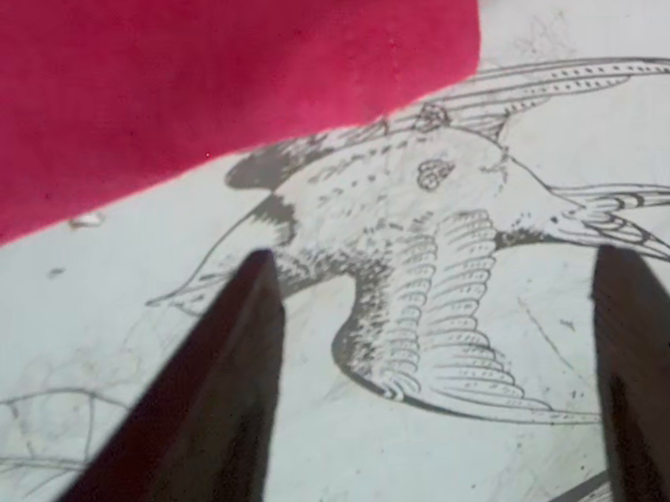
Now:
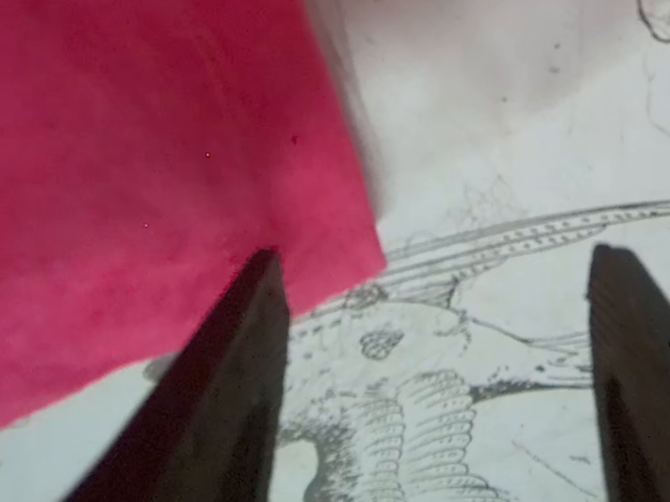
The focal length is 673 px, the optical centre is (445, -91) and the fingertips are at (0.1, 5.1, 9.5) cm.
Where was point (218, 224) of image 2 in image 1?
[348, 7]
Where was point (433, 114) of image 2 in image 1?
out of view
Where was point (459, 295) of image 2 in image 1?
[506, 130]
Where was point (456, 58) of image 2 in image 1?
out of view
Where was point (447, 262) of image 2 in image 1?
[504, 93]
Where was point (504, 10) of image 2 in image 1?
out of view
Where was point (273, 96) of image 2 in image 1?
out of view
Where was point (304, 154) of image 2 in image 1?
out of view
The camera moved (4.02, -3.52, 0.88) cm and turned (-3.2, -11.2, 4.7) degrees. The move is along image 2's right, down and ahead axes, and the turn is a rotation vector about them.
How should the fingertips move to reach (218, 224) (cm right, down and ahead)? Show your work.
In image 1: (348, 7)
Lens distortion: small
With the camera's turn undone = (348, 7) rotated by (3.2, 11.2, -4.7) degrees = (487, -30)
Parallax in x = 487 - 218 = 269 px
Pixels from centre = 487 - 445 = 42 px
Depth = (focal length * move right - pixels from centre * move ahead) / parallax = (673 * 4.02 - 42 * 0.88) / 269 = (2705.46 - 36.96) / 269 = 2668.5 / 269 = 9.9 cm
Right of the camera ~ -3.3 cm
Down from the camera ~ 4.3 cm
From the fingertips = (right, down, depth) - fingertips = (-3.3, 4.3, 9.9) - (0.1, 5.1, 9.5) = (-3.4, -0.8, 0.4) cm
Would the fingertips close on that exact spot? maybe
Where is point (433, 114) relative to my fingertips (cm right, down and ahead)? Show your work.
In image 1: out of view, so can't triangulate
Estimated depth ~ 10.9 cm
Right of the camera ~ -0.2 cm
Down from the camera ~ 3.1 cm
From the fingertips = (right, down, depth) - fingertips = (-0.2, 3.1, 10.9) - (0.1, 5.1, 9.5) = (-0.3, -2.0, 1.4) cm
Would the fingertips close on that exact spot? no
